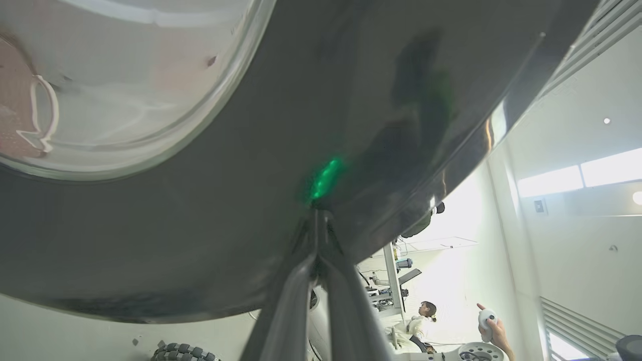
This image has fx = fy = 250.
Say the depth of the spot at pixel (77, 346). 17.7 inches.
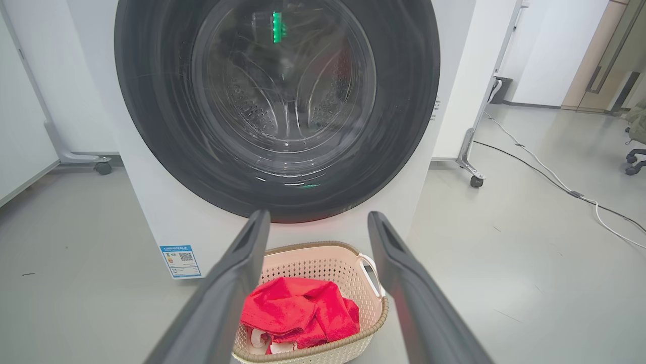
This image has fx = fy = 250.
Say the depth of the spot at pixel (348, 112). 18.4 inches.
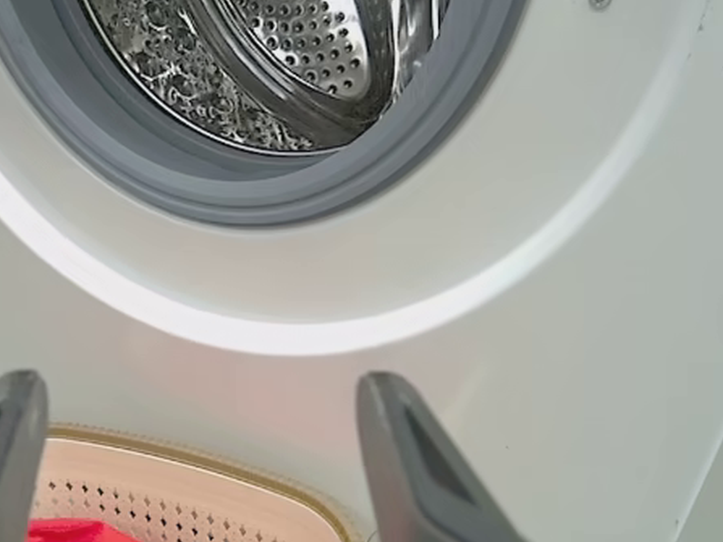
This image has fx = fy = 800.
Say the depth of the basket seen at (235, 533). 20.8 inches.
